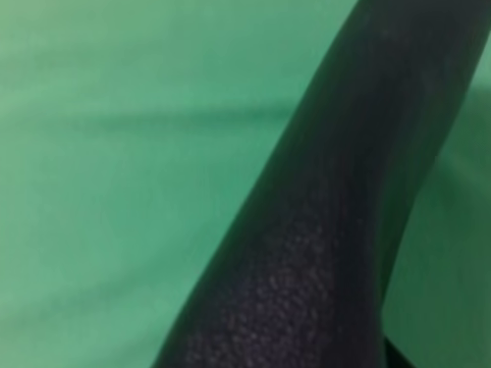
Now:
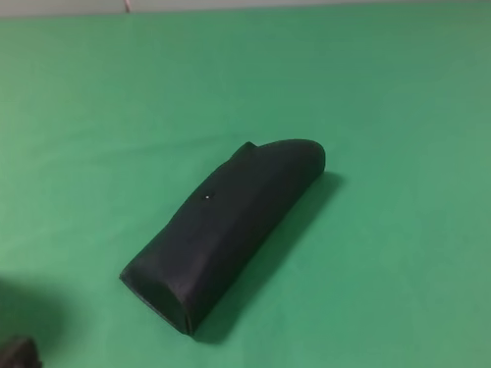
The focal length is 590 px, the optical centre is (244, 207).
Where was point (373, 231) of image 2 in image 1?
out of view
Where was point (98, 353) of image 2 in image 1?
out of view
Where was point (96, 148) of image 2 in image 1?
[80, 73]
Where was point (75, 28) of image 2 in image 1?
out of view
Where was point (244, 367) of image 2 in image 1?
out of view
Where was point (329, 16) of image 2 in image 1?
out of view
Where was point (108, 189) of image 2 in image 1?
[96, 195]
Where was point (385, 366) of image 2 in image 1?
out of view
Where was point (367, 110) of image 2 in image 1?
out of view
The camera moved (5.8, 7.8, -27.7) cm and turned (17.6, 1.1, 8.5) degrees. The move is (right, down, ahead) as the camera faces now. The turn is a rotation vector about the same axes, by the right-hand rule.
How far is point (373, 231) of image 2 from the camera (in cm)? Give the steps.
Same point in image 1: out of view, so can't triangulate
Depth ≈ 44.0 cm
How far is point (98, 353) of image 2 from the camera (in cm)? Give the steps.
Same point in image 1: out of view, so can't triangulate
Depth ≈ 37.4 cm
